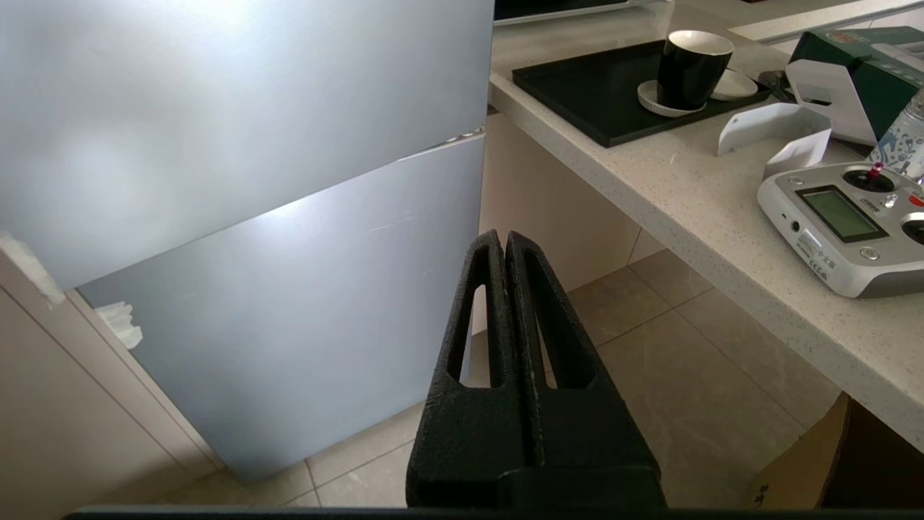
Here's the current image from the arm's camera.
Q: Work out how far the black tray is from the camera's viewpoint. Tell me briefly.
A: Estimated at 75.7 cm.
Q: How far should the jaws open to grab the black cup? Tell me briefly.
A: 8.2 cm wide.
Q: How far is the black cup from where the picture was taken? Tell me briefly.
A: Somewhere near 66.6 cm.
Q: Calculate the distance from the black tray seen at [585, 85] to the cardboard box seen at [852, 466]. Tell me briefly.
A: ~82.0 cm
Q: Let me know the depth of the cardboard box seen at [852, 466]. Tell me briefly.
A: 82.3 cm.
